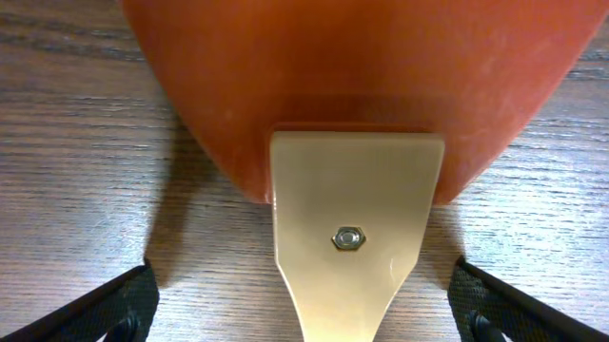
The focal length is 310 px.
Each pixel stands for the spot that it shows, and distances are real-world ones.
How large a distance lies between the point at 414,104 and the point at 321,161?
2.2 cm

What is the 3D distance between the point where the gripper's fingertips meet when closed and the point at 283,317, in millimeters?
21

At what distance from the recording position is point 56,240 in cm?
9.3

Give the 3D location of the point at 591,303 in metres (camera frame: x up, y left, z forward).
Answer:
(-0.044, -0.094, 0.101)

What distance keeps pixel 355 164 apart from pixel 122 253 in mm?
79

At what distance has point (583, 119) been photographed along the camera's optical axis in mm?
74

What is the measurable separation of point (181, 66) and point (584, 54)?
0.284 ft

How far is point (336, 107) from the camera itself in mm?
63

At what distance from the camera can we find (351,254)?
0.233 feet

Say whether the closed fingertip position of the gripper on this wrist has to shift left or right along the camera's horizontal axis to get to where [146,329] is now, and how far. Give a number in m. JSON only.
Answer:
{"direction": "left", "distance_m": 0.045}

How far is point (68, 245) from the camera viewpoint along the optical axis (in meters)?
0.09

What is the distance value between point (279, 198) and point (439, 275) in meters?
0.06

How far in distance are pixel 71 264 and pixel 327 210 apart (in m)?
0.09

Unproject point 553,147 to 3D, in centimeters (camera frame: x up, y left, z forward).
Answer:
(0.6, -6.3, 7.7)

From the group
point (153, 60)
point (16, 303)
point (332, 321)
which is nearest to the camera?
point (153, 60)

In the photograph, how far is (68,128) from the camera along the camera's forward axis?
0.08m

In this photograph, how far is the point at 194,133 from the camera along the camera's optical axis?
6.7 cm

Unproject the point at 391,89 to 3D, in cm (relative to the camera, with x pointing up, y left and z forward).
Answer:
(1.6, -1.7, 6.1)

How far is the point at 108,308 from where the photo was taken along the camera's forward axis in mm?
72

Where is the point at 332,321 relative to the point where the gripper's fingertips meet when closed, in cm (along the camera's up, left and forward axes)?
(-0.7, -0.8, -1.3)

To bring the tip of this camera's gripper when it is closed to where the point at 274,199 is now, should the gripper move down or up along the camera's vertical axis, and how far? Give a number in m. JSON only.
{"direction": "up", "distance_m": 0.028}

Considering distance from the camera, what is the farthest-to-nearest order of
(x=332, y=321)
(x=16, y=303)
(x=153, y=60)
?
(x=16, y=303)
(x=332, y=321)
(x=153, y=60)

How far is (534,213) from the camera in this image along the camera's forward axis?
0.282ft

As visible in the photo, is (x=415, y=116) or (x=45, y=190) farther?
(x=45, y=190)

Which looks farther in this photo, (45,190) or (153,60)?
(45,190)

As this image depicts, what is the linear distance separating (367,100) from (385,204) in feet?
0.07

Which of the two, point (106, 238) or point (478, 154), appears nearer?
point (478, 154)
